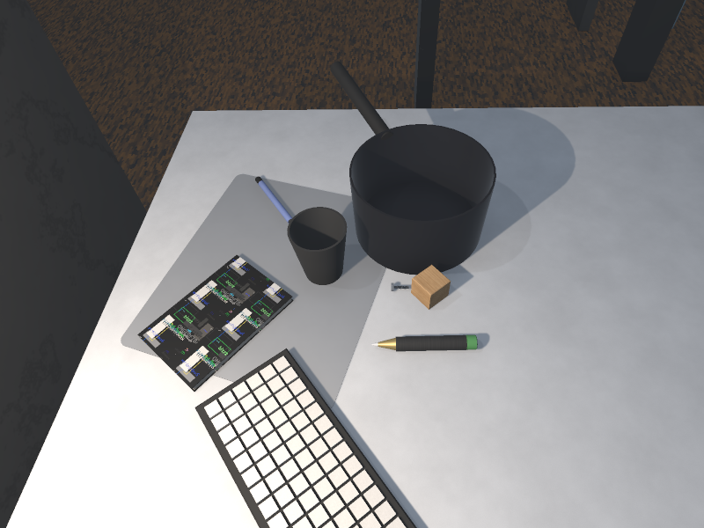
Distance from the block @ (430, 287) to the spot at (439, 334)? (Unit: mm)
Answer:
Best guess: 64 millimeters.
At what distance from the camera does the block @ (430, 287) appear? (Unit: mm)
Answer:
The depth is 637 millimeters.
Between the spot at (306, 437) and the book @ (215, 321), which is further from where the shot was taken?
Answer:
The book @ (215, 321) is farther.
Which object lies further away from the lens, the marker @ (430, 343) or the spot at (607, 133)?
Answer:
The spot at (607, 133) is deeper.
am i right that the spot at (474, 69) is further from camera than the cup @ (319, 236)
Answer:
Yes
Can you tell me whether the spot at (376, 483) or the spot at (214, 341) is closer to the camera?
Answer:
Should be the spot at (376, 483).
